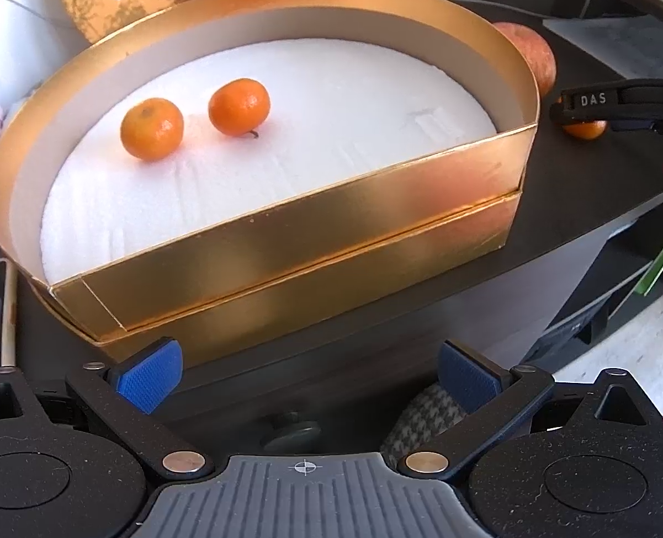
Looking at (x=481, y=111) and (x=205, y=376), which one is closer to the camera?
(x=205, y=376)

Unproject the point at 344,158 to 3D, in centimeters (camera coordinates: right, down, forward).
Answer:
(0.9, -7.1, 26.1)

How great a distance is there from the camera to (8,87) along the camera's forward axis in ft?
1.301

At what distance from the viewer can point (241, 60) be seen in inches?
13.54

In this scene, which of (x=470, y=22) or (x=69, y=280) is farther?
(x=470, y=22)

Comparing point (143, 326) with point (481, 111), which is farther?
point (481, 111)

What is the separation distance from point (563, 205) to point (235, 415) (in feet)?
0.829

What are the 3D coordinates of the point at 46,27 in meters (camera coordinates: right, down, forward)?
(-0.366, -0.310, 0.369)

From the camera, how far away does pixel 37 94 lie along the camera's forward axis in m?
0.247

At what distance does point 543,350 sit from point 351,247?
57.9 cm

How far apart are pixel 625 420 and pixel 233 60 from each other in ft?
1.287

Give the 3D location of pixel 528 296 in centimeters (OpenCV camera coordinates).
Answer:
(14.1, 2.0, 27.2)

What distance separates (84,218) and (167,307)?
0.477ft

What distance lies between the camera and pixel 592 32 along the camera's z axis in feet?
1.398

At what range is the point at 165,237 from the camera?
0.231 m

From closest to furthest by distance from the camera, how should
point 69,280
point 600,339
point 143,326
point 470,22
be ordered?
point 69,280, point 143,326, point 470,22, point 600,339

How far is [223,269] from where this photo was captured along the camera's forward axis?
0.153 m

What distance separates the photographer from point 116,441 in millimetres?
67

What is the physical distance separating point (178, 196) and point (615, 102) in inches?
12.25

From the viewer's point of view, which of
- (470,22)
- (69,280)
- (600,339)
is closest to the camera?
(69,280)

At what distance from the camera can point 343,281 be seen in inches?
7.38

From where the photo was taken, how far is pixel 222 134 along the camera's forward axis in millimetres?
282
